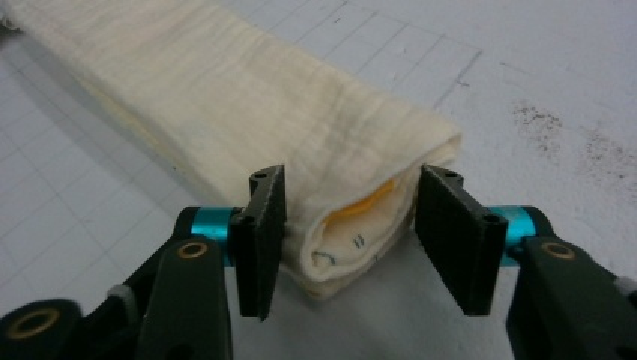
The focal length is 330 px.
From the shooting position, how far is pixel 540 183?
0.369 ft

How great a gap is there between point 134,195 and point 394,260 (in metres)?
0.100

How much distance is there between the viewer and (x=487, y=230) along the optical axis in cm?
6.4

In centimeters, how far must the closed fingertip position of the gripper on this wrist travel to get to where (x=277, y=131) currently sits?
3.3

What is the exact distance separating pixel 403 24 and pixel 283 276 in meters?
0.137

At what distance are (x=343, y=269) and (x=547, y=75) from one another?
0.410 feet

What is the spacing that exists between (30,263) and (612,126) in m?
0.218

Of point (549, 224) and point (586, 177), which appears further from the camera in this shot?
point (586, 177)

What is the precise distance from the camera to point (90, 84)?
0.150 m

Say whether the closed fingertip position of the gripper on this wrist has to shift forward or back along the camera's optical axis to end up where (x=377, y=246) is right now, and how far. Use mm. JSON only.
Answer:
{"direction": "back", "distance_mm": 22}

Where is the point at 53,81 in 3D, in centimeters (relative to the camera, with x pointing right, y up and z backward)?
(-13.9, 5.1, -17.0)

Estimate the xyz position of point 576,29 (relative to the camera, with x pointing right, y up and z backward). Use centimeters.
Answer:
(12.0, 7.0, -15.1)

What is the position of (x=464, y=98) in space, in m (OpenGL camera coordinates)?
(0.061, 0.034, -0.136)

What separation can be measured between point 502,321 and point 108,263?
0.416ft

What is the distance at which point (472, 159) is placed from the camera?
0.120m

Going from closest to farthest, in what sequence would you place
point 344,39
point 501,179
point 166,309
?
1. point 166,309
2. point 501,179
3. point 344,39

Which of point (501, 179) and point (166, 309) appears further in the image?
point (501, 179)

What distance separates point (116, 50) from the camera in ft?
0.515

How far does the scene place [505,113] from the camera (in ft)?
0.426

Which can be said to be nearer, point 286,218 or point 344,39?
point 286,218

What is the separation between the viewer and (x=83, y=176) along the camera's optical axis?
0.134 meters

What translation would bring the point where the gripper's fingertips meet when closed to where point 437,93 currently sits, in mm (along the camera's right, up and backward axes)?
(42, 43, -26)

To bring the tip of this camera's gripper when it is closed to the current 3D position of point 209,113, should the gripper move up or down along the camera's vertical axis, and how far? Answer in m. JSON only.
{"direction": "up", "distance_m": 0.031}

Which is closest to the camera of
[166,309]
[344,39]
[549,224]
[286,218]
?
[166,309]

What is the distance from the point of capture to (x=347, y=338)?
0.306 ft

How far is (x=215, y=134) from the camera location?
0.372ft

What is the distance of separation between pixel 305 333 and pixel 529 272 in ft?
0.203
